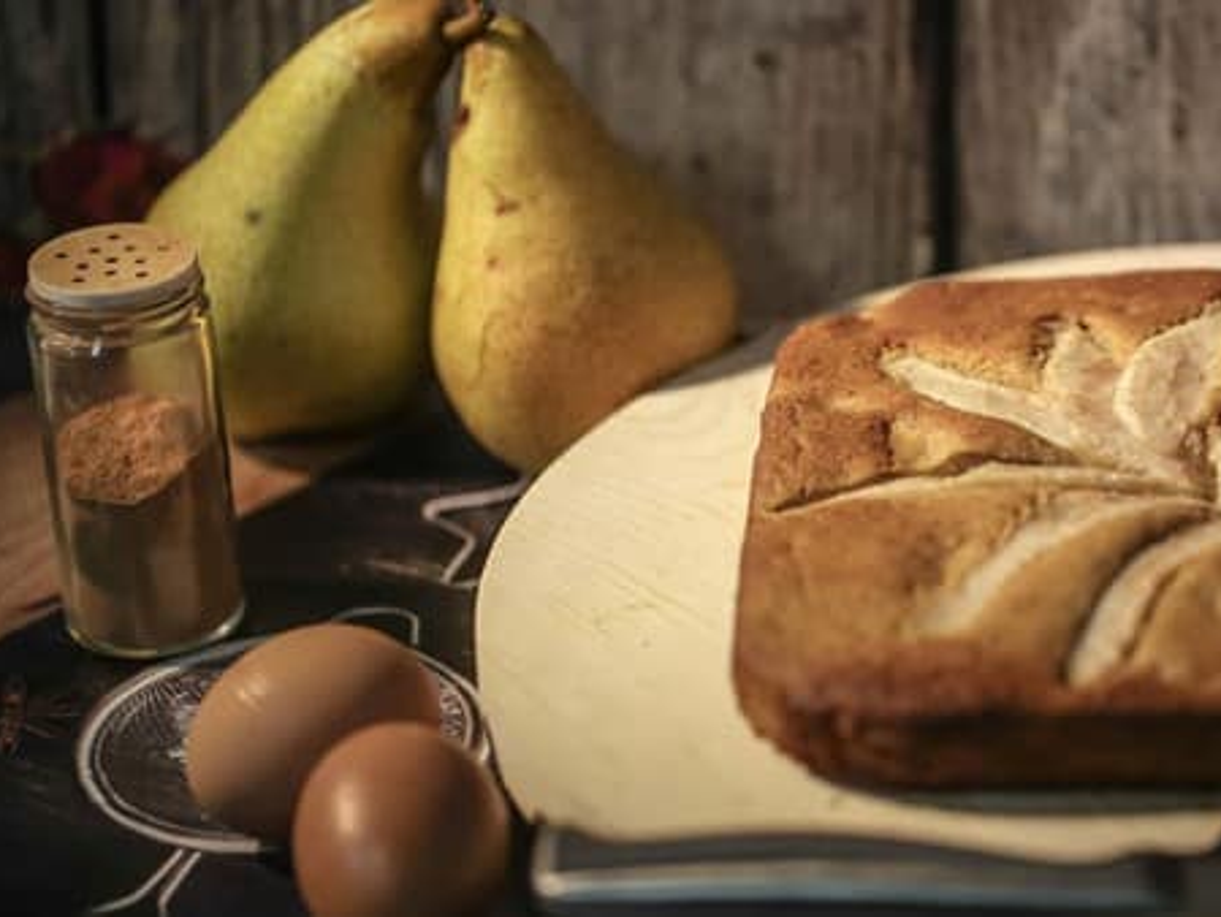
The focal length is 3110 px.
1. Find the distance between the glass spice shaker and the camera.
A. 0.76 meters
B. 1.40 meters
A.
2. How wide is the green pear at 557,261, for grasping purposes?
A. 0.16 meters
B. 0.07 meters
B.
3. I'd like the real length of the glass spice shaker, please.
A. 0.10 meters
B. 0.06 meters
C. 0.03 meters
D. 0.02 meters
A.
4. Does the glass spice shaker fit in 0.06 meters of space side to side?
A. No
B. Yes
B.
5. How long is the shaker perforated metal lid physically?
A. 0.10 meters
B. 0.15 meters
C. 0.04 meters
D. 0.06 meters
C.
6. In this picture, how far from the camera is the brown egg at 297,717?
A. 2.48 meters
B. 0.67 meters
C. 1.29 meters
B.
